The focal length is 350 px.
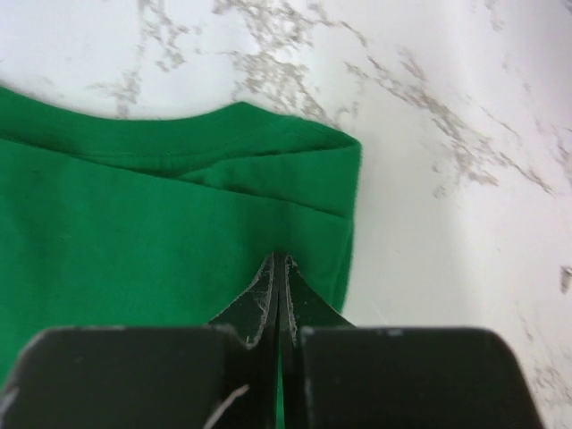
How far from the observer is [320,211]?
158 mm

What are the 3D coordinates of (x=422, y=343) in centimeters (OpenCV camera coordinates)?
(1.3, 1.2, 3.3)

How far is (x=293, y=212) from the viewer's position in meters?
0.157

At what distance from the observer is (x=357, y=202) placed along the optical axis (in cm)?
16.6

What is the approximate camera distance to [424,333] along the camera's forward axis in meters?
0.034

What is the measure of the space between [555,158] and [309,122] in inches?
4.98

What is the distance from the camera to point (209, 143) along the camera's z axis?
0.160m

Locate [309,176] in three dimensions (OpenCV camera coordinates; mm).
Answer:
(12, -18, 159)

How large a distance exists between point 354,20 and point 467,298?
0.482ft

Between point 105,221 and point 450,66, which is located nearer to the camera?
point 105,221

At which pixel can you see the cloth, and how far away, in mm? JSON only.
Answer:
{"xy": [134, 232], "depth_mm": 153}

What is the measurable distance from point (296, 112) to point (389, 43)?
0.059 meters

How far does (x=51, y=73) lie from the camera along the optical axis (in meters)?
0.159

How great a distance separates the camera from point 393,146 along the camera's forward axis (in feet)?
0.553

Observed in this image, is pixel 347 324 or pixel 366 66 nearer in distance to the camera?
pixel 347 324

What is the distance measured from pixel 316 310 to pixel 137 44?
0.491 ft

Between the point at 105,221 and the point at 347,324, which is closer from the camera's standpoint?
the point at 347,324

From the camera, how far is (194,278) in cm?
15.4
